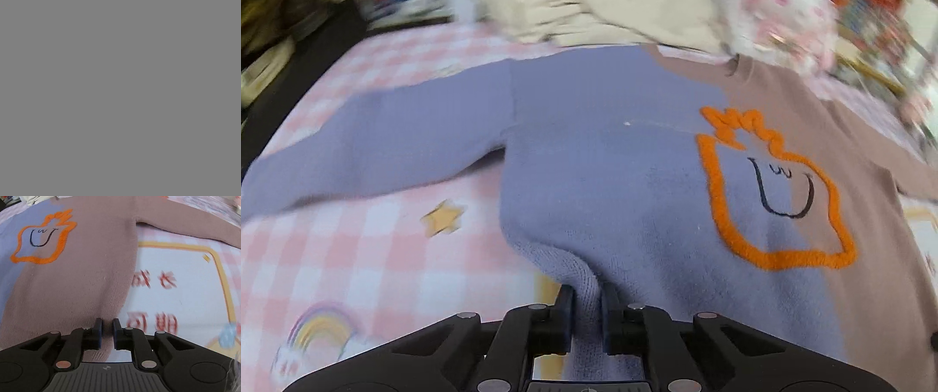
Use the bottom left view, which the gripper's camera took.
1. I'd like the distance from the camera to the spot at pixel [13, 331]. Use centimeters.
The spot at pixel [13, 331] is at a depth of 14.9 centimeters.
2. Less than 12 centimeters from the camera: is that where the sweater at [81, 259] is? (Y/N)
N
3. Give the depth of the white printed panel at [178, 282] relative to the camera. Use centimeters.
The white printed panel at [178, 282] has a depth from the camera of 19.2 centimeters.
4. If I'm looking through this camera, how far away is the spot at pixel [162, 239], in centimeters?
Measured from the camera, the spot at pixel [162, 239] is 23.3 centimeters away.
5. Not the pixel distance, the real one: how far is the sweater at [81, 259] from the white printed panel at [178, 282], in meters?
The estimated distance from the white printed panel at [178, 282] to the sweater at [81, 259] is 0.146 meters.
